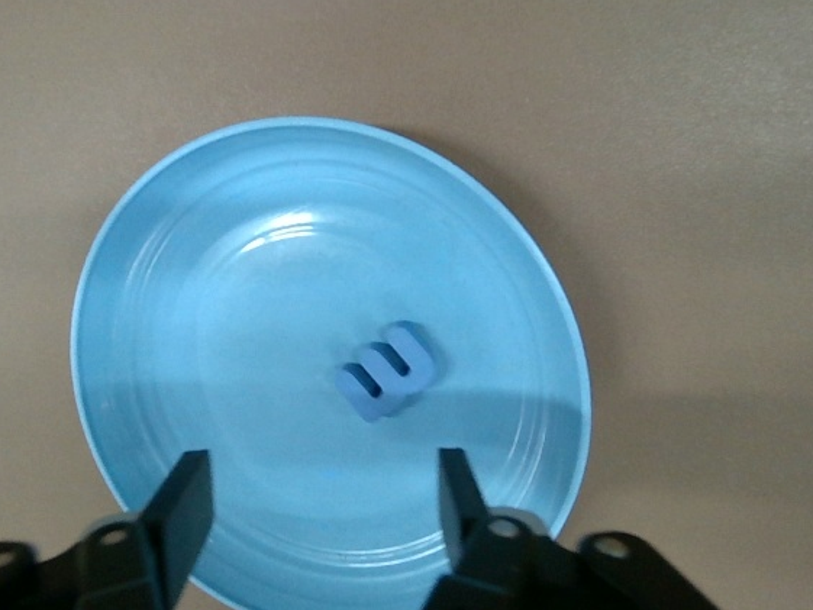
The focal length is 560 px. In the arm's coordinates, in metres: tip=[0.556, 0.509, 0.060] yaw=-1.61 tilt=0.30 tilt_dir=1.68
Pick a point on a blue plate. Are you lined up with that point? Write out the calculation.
Blue plate: at (265, 252)
Spot straight below the gripper: (366, 409)
Gap right in the image ≈ -0.042 m
Gap up in the image ≈ 0.055 m
Image right, in the arm's axes = (cos(yaw), sin(yaw)) = (cos(-1.61), sin(-1.61)) = (-0.039, -0.999)
Image up, in the arm's axes = (-sin(yaw), cos(yaw)) = (0.999, -0.039)
Move = gap right × image right + gap up × image up = -0.042 × (-0.039, -0.999) + 0.055 × (0.999, -0.039) = (0.057, 0.040) m
Target = tip + move = (0.556, 0.509) + (0.057, 0.040) = (0.613, 0.549) m
Length of the move = √(0.057² + 0.040²) = 0.070 m
Lined up (within 0.02 m)? 0.070 ≥ 0.02, so no
